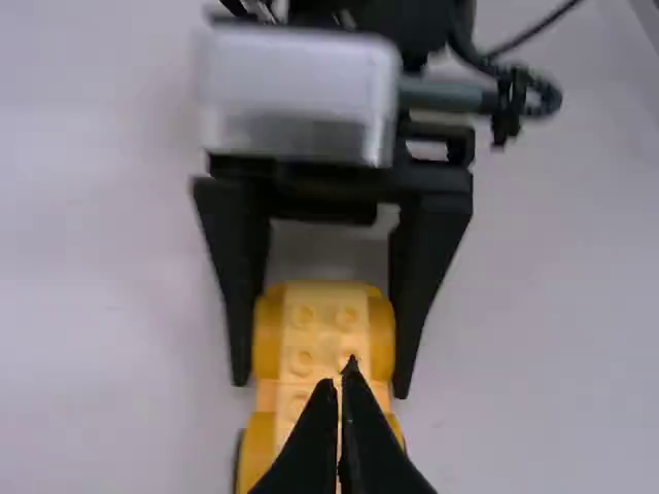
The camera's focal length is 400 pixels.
(1) Tell me the distance between point [185, 214] and point [590, 419]. In m, please. Number only.
Solution: 0.226
(2) Tell me the distance between point [504, 247] and point [394, 380]. In m, please. Number only.
Solution: 0.107
(3) Tell me the distance between point [231, 298] and point [133, 261]. In m, please. Number only.
Solution: 0.084
(4) Which lies at the greater depth: point [185, 214] or point [231, 298]?
Solution: point [185, 214]
(5) Work out how far point [133, 261] is from the camera's viewpoint. In m, please. Number only.
Solution: 0.206
